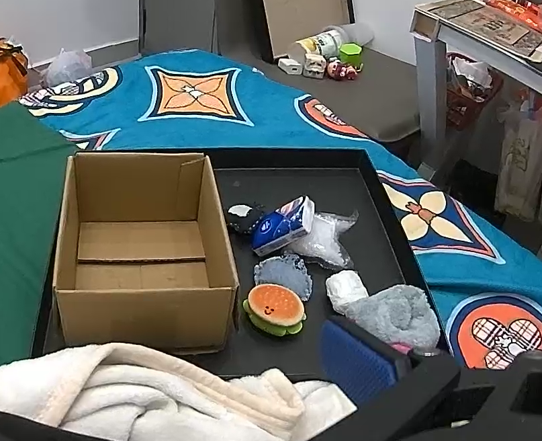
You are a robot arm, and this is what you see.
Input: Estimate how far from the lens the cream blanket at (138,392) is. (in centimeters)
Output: 34.9 cm.
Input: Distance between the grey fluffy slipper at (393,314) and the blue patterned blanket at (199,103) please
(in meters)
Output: 0.518 m.
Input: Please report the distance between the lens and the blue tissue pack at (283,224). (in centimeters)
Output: 54.7 cm.
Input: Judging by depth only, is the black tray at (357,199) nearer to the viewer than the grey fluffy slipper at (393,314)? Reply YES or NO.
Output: NO.
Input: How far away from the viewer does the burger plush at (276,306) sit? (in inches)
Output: 19.0 in.
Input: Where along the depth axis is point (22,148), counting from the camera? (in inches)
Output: 26.3 in.
